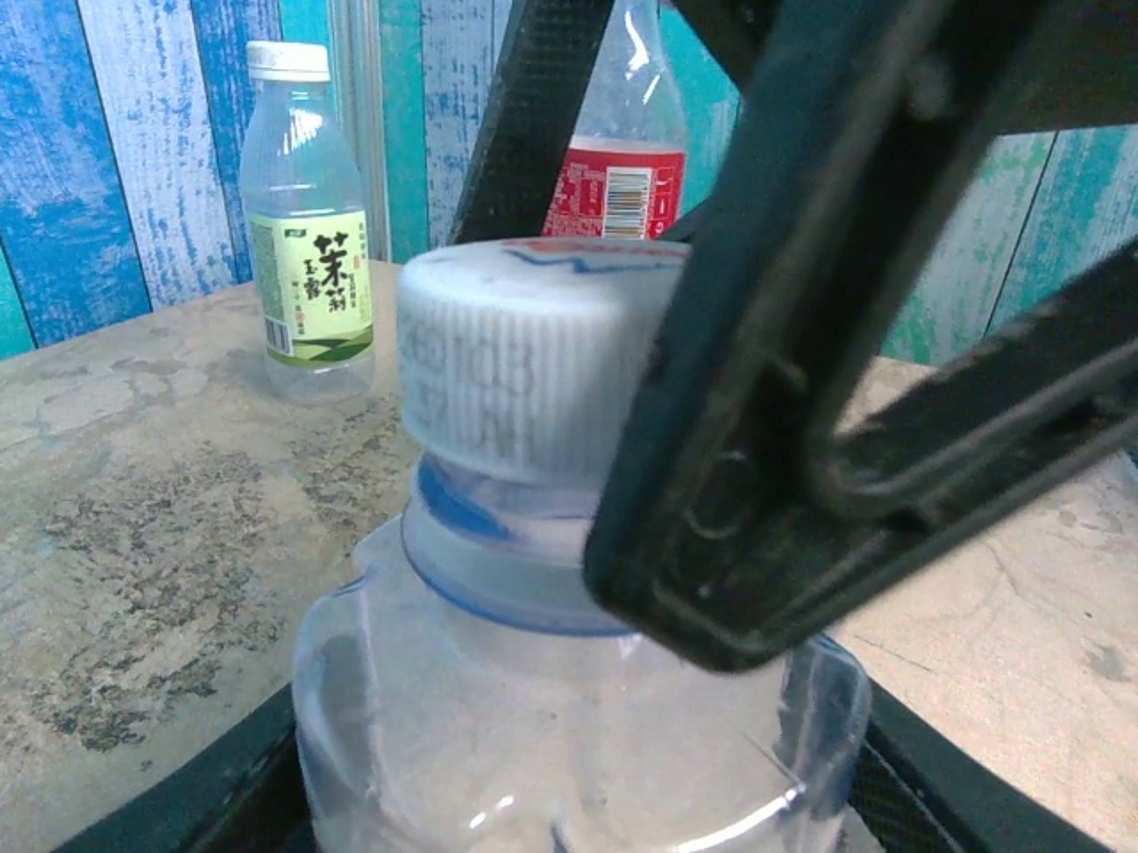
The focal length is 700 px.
Query: Trading the positions of the green-yellow-labelled bottle near (306, 214) and the red-labelled bottle near (626, 160), which of them, the green-yellow-labelled bottle near (306, 214) or the red-labelled bottle near (626, 160), moves to the right?
1. the green-yellow-labelled bottle
2. the red-labelled bottle
Result: 1.
Query: Leave the rightmost of the two items and take the other. Which one gets taken, the red-labelled bottle near (626, 160) or the green-yellow-labelled bottle near (306, 214)?
1. the red-labelled bottle
2. the green-yellow-labelled bottle
Result: 2.
